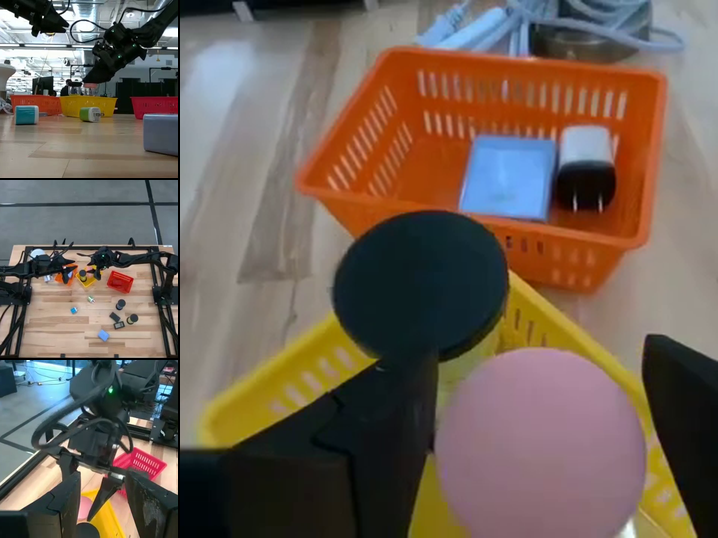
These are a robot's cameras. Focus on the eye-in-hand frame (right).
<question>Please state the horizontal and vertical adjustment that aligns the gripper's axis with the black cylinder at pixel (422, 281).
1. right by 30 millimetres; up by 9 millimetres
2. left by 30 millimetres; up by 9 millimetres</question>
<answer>2</answer>
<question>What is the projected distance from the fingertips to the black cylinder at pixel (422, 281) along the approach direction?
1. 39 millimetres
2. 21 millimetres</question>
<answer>2</answer>
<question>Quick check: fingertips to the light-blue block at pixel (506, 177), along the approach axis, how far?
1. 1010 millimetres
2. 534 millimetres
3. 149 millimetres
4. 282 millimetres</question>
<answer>3</answer>
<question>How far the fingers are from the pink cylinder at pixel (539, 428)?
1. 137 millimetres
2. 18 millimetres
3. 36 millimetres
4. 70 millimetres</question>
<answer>3</answer>
